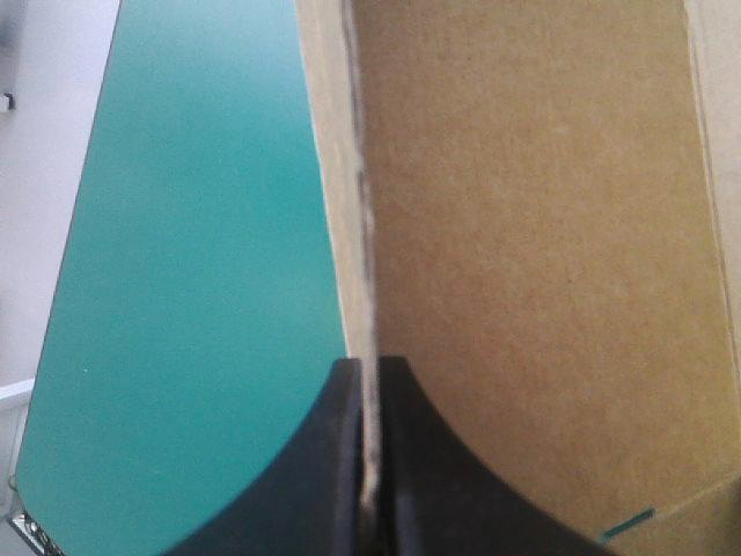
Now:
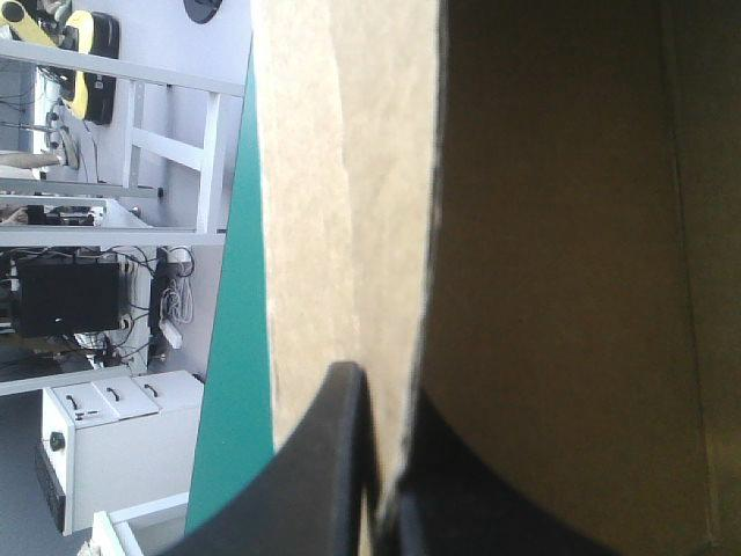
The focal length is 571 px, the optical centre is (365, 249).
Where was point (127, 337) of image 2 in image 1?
out of view
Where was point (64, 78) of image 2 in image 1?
out of view
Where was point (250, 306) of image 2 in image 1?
[202, 212]
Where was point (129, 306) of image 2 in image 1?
out of view
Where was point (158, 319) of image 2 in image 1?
out of view
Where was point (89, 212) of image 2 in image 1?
out of view
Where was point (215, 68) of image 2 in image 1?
out of view
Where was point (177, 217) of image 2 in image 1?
out of view
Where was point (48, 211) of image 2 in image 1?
out of view
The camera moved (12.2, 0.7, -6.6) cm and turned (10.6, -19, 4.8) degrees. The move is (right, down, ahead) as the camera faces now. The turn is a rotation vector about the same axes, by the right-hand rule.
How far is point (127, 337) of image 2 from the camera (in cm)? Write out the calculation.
Match in image 1: out of view, so can't triangulate
Estimated depth ≈ 184.1 cm
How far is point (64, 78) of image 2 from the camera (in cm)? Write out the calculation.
Match in image 1: out of view, so can't triangulate
Estimated depth ≈ 234.2 cm
